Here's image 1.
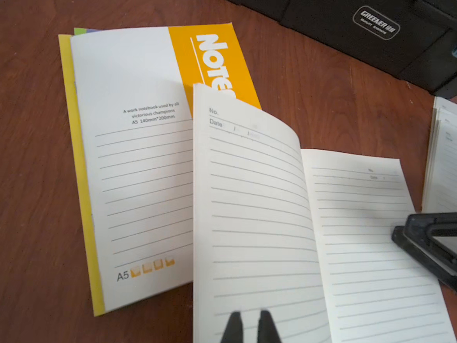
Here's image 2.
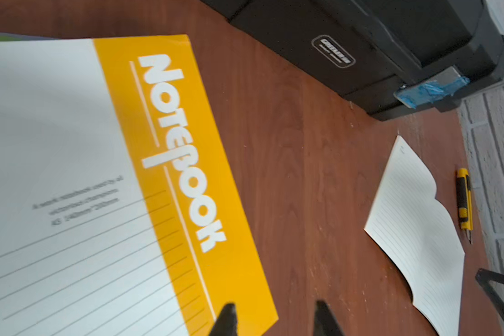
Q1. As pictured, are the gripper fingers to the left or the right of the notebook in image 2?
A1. right

